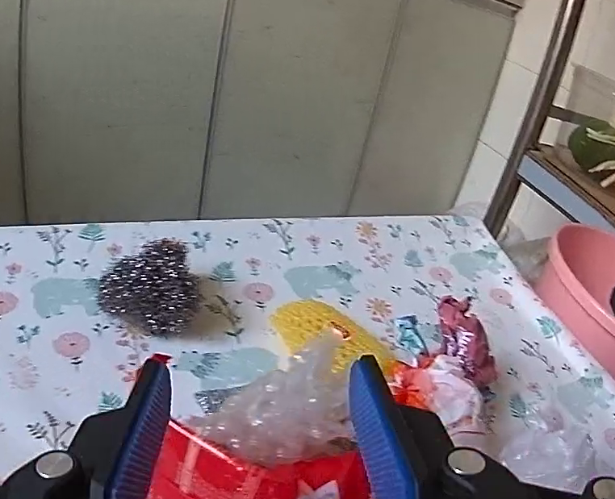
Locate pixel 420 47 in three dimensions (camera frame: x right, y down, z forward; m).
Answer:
(0.277, -0.480, 1.106)

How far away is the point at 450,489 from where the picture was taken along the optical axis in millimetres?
74

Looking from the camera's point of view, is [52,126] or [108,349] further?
[52,126]

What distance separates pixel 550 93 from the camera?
70.0 centimetres

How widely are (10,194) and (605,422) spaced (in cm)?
106.4

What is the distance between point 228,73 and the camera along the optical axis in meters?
0.965

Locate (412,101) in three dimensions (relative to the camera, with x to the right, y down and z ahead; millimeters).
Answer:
(266, -369, 1192)

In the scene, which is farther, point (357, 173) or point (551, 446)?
point (357, 173)

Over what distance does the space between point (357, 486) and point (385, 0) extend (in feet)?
3.463

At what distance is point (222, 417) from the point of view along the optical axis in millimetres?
172

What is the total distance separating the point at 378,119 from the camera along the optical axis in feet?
3.886

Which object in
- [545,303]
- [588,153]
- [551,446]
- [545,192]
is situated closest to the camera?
[551,446]

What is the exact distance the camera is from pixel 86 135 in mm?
914

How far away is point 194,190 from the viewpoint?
1.101m

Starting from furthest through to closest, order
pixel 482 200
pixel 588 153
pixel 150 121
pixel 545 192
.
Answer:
pixel 482 200 > pixel 150 121 > pixel 545 192 > pixel 588 153

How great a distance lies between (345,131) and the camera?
1169 millimetres

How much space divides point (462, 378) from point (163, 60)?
0.860 meters

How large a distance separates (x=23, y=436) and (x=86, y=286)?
0.127 metres

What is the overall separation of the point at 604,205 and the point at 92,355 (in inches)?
26.20

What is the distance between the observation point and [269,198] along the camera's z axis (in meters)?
1.200

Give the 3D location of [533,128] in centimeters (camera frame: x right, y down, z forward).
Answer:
(36.9, -19.3, 73.1)

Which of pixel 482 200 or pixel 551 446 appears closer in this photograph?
pixel 551 446

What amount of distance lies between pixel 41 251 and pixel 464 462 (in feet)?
1.087
